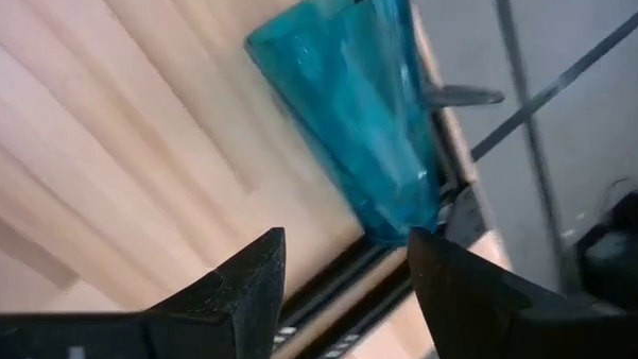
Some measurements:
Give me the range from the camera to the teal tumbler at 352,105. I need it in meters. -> 0.200 m.
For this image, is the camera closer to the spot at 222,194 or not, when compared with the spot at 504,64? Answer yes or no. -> Yes.
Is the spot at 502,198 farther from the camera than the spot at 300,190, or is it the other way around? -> The spot at 502,198.
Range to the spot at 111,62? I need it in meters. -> 0.187 m.
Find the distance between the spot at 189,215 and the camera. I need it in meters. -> 0.227 m.
